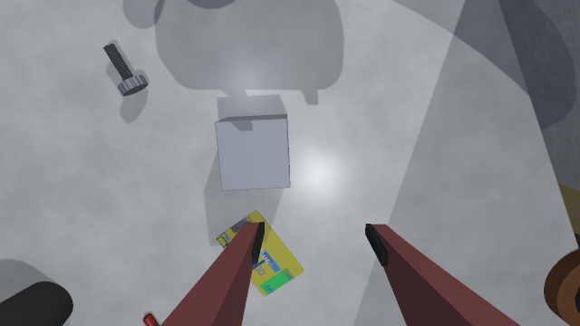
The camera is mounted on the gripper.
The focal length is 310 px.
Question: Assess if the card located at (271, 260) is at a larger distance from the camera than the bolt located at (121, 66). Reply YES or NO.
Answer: YES

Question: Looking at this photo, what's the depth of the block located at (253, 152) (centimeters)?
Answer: The block located at (253, 152) sits about 24.8 centimeters away.

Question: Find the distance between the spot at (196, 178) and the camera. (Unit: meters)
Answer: 0.311 meters from the camera.

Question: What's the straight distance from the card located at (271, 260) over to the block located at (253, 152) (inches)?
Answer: 5.5 inches

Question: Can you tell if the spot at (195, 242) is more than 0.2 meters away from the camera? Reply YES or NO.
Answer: YES

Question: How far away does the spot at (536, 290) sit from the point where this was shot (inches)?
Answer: The camera is 13.4 inches from the spot at (536, 290).

